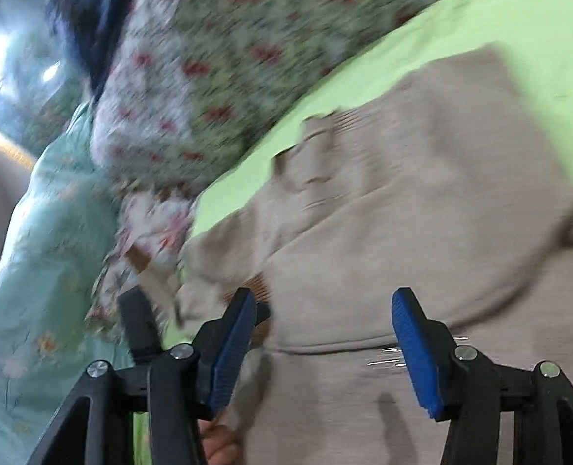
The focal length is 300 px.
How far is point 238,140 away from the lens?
54.7 cm

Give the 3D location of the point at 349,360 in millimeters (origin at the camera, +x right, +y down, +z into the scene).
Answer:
(46, 100, 217)

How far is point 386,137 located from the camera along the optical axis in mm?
262

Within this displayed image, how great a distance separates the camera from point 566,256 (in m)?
0.100

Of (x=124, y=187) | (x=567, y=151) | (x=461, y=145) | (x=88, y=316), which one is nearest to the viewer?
(x=567, y=151)

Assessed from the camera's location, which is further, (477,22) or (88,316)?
(88,316)

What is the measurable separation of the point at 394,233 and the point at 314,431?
0.179m

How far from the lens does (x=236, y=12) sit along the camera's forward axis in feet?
1.092

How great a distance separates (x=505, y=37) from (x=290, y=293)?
12.69 inches

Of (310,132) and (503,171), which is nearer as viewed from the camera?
(503,171)

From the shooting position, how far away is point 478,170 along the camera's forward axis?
0.171 m

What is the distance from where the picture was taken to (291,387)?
0.256m

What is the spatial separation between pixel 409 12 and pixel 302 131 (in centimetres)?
22.4

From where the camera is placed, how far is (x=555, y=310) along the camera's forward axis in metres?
0.096

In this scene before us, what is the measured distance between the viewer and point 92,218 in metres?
0.684

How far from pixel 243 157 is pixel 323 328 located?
0.405 m

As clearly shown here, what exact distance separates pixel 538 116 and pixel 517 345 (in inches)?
5.54

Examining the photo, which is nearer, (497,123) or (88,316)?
(497,123)

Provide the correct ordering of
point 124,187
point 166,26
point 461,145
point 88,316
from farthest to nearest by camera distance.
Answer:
point 124,187 → point 88,316 → point 166,26 → point 461,145

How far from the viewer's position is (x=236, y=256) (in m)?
0.433

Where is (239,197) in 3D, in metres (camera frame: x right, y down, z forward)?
(-0.082, -0.060, 0.519)

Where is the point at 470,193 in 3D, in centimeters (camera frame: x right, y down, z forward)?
(12.1, -2.5, 17.2)

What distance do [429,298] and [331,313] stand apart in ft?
0.298
